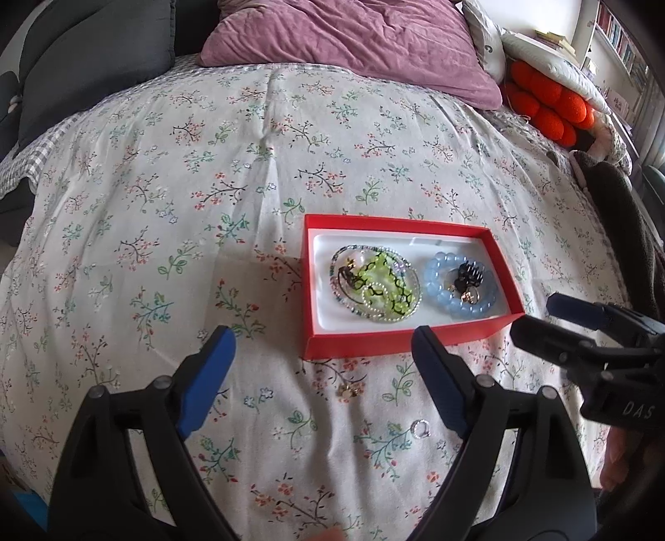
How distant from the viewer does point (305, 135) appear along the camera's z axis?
30.3 cm

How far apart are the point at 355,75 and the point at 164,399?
0.613 metres

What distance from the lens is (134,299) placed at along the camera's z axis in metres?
0.179

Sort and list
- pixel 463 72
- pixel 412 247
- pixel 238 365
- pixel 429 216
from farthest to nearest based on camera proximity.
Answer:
1. pixel 463 72
2. pixel 429 216
3. pixel 412 247
4. pixel 238 365

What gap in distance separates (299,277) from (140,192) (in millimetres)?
218

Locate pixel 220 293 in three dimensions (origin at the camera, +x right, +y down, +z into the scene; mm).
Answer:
(-81, 25, 193)

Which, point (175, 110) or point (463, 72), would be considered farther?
point (463, 72)

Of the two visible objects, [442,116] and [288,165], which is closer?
[288,165]

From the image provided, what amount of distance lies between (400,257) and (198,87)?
42.8cm

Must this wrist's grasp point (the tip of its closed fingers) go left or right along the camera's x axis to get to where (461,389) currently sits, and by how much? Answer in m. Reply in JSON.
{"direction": "right", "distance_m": 0.046}

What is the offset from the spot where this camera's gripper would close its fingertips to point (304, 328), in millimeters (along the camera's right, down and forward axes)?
(-12, 12, 46)

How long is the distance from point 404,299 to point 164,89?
1.737 feet

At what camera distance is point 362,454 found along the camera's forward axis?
147 mm

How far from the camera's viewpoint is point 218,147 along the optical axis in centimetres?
29.3

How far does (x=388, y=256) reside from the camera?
0.641 feet

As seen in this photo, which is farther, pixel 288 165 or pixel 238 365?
pixel 288 165

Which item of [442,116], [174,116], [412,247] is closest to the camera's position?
[412,247]

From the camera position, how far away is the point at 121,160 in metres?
0.285

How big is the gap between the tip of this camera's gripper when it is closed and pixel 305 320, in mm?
40

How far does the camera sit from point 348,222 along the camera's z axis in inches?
7.60

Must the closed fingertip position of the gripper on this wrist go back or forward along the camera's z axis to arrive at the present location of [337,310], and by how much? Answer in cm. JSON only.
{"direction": "forward", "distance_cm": 3.1}

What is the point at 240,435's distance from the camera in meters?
0.142

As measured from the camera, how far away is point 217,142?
297 mm

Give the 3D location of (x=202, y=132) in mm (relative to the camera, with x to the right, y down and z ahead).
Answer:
(-165, -179, 295)

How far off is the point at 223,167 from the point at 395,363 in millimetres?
269

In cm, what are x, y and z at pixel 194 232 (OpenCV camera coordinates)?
(-12.1, -2.8, 22.1)

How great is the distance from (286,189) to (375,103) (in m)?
0.231
